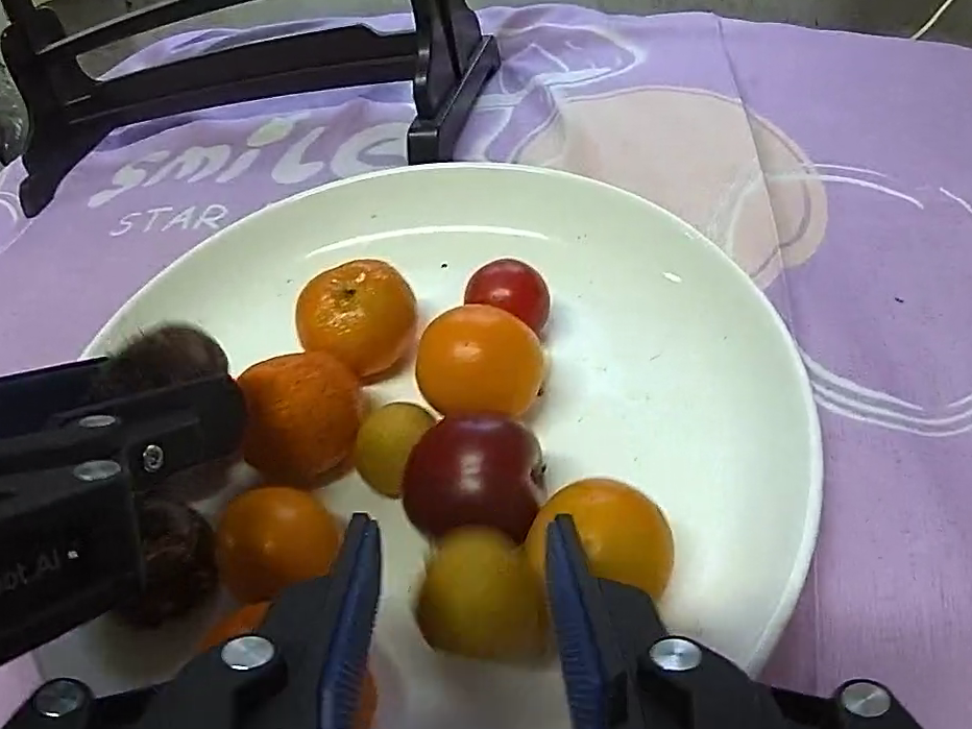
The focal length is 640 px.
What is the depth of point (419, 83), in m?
0.313
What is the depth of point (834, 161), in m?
0.264
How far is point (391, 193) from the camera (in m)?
0.268
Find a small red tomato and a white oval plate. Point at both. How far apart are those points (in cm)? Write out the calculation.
Small red tomato: at (504, 284), depth: about 21.5 cm
White oval plate: at (678, 387), depth: about 20.0 cm
Gap in the image plane: about 6.5 cm
Depth gap = 21.5 - 20.0 = 1.5 cm
Straight-line distance = sqrt(gap in the image plane^2 + depth gap^2) = sqrt(6.5^2 + 1.5^2) = 6.7 cm
